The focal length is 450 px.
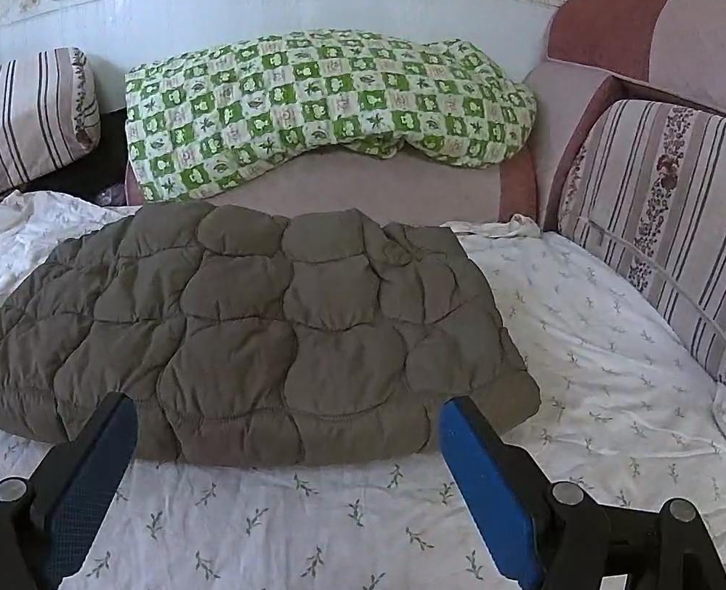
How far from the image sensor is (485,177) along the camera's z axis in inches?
31.60

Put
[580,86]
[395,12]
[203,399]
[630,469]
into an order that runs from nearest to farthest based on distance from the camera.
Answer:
1. [203,399]
2. [630,469]
3. [580,86]
4. [395,12]

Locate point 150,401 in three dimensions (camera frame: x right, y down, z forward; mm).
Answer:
(-158, 82, 304)

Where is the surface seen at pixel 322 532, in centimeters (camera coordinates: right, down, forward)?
(-2.4, 17.8, 30.3)

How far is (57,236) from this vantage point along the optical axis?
66.0cm

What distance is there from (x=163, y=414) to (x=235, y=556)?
4.74 inches

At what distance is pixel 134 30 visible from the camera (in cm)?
81.9

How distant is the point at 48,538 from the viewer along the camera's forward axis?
0.188 ft

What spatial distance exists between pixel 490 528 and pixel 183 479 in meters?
0.314

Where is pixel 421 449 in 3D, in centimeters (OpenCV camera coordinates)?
(5.0, 12.4, 34.8)

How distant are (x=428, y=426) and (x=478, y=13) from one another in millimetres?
991

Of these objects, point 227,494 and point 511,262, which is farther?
point 511,262

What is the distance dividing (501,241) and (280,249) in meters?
0.448

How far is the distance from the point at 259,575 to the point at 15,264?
647 millimetres

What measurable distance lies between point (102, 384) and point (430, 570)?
0.287 metres

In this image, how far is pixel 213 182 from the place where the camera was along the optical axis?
27.69 inches

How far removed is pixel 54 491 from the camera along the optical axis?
0.217 feet

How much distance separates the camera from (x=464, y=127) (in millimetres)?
716

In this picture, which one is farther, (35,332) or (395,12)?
(395,12)

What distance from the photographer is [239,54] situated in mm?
686

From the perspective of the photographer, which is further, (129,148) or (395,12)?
(395,12)

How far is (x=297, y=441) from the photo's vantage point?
0.321 meters

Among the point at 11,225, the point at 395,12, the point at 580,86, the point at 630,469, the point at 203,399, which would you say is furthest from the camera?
the point at 395,12
